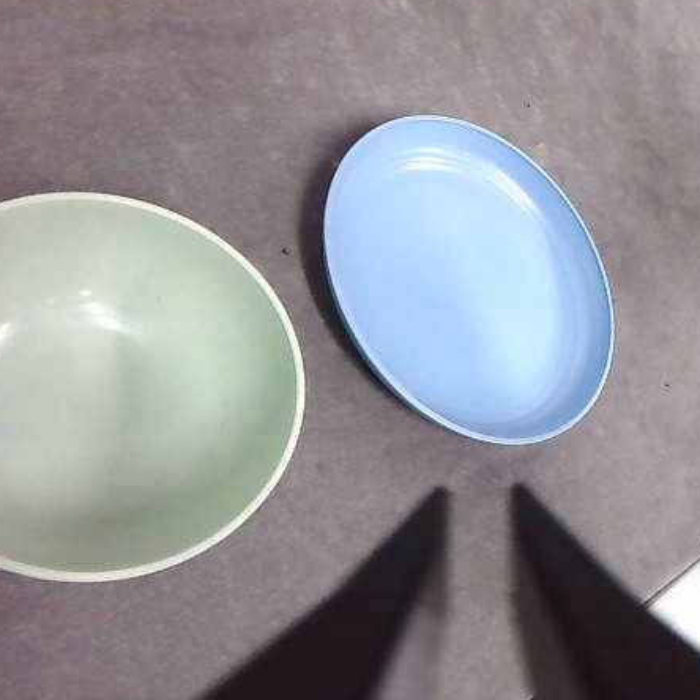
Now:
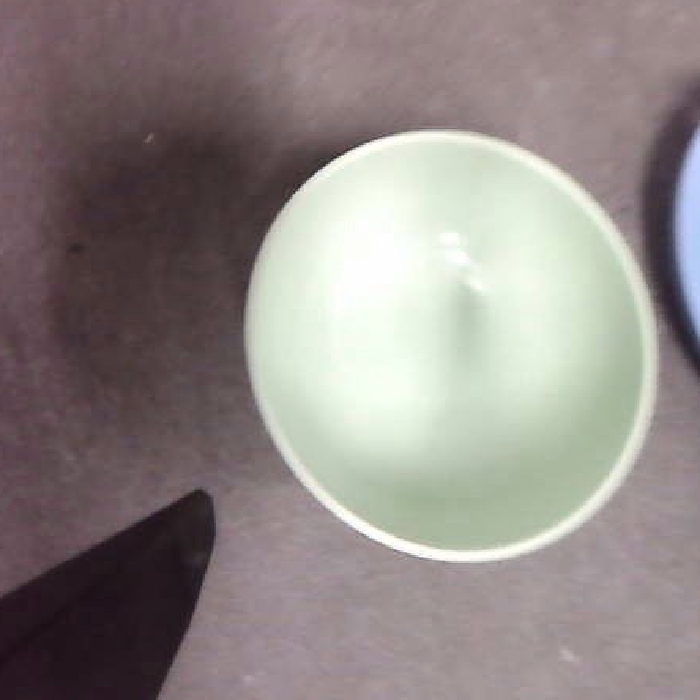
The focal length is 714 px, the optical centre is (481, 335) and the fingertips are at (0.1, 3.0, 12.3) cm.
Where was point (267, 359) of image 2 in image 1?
out of view
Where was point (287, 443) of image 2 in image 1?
out of view
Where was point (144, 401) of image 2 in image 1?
out of view
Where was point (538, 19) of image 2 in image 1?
[173, 92]
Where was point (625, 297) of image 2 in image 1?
[273, 321]
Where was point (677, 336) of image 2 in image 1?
[350, 355]
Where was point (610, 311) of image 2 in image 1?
[265, 339]
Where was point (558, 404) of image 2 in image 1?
[231, 429]
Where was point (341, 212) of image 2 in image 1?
out of view
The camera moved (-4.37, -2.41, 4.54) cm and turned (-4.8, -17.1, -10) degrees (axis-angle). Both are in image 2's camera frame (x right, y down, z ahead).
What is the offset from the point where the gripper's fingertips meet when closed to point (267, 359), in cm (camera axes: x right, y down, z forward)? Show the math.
In image 1: out of view, so can't triangulate
Depth ≈ 20.9 cm
Right of the camera = (x − centre x) × depth / focal length = (267 − 481) × 20.9 / 714 = -6.3 cm
Down from the camera = (y − centre y) × depth / focal length = (359 − 335) × 20.9 / 714 = 0.7 cm
From the fingertips = (right, down, depth) − fingertips = (-6.3, 0.7, 20.9) − (0.1, 3.0, 12.3) = (-6.4, -2.3, 8.6) cm
Between the fingers? no
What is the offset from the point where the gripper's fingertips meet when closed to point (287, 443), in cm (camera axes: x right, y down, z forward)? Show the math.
In image 1: out of view, so can't triangulate
Depth ≈ 20.1 cm
Right of the camera = (x − centre x) × depth / focal length = (287 − 481) × 20.1 / 714 = -5.5 cm
Down from the camera = (y − centre y) × depth / focal length = (443 − 335) × 20.1 / 714 = 3.0 cm
From the fingertips = (right, down, depth) − fingertips = (-5.5, 3.0, 20.1) − (0.1, 3.0, 12.3) = (-5.6, 0.0, 7.8) cm
Between the fingers? no
